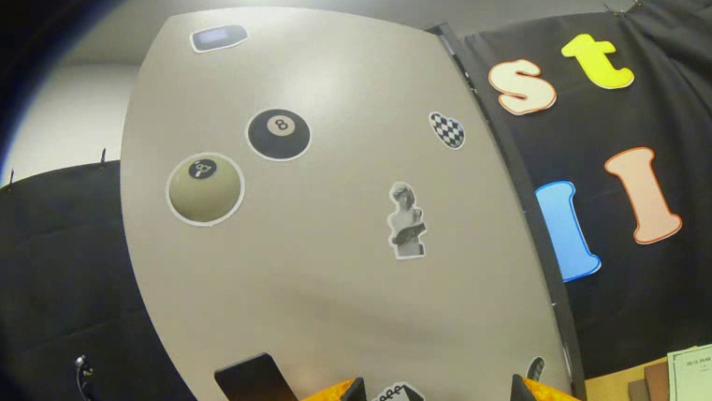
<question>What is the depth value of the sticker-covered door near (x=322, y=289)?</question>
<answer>16.1 centimeters</answer>
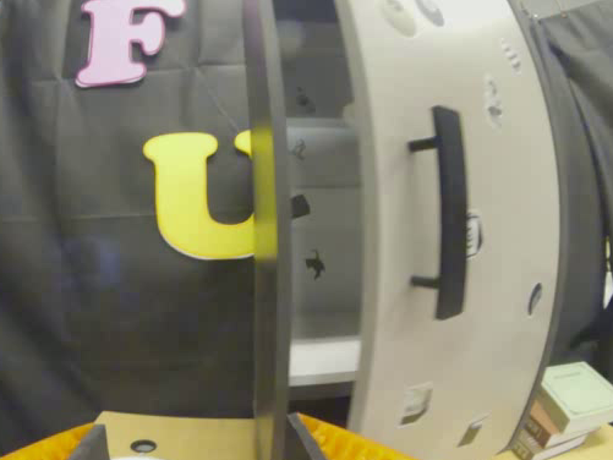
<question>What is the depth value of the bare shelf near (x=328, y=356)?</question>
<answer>49.0 centimeters</answer>
